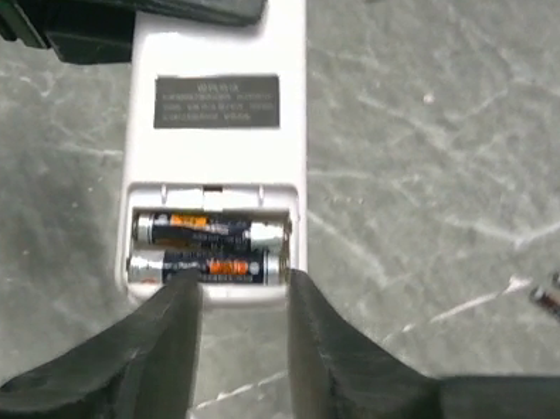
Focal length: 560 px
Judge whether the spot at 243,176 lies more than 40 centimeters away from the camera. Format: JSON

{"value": false}

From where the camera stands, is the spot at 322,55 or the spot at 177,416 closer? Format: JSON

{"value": "spot at 177,416"}

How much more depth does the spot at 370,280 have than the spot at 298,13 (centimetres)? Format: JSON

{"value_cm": 22.9}

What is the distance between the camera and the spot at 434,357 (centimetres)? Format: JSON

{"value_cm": 38.8}

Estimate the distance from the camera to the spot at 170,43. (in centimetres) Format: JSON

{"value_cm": 16.8}

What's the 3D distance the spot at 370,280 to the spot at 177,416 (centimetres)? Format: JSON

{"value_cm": 30.5}

